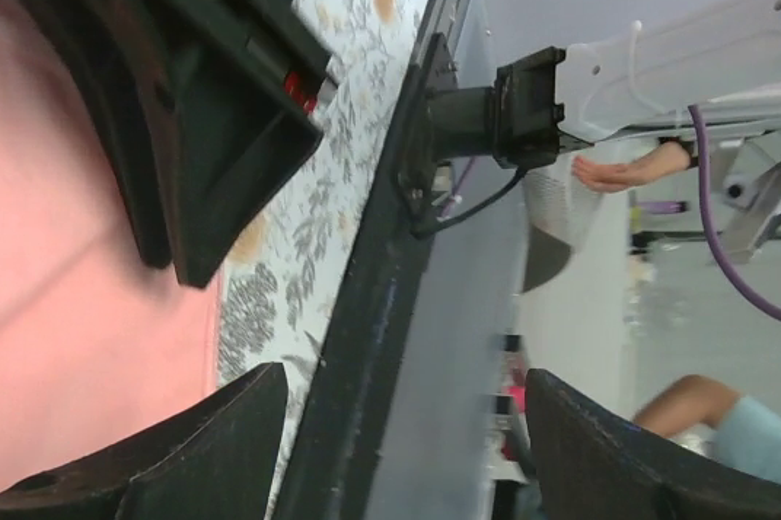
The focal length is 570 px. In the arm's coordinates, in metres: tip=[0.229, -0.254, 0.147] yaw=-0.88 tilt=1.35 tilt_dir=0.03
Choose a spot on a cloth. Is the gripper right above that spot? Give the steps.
Cloth: at (80, 347)
Going straight down, the gripper lands at: (50, 360)
Offset right in the picture ~ 0.011 m
Offset up in the picture ~ 0.004 m
Picture right, in the arm's axes = (cos(yaw), sin(yaw)) = (cos(-0.88), sin(-0.88)) = (0.637, -0.771)
Picture up, in the arm's axes = (-sin(yaw), cos(yaw)) = (0.771, 0.637)
Move = offset right * picture right + offset up * picture up = 0.011 * (0.637, -0.771) + 0.004 * (0.771, 0.637) = (0.010, -0.006) m
Target = tip + move = (0.229, -0.254) + (0.010, -0.006) = (0.239, -0.260) m
Length of the move = sqrt(0.010**2 + (-0.006)**2) = 0.012 m
Lined up (within 0.02 m)? 0.012 < 0.02, so yes
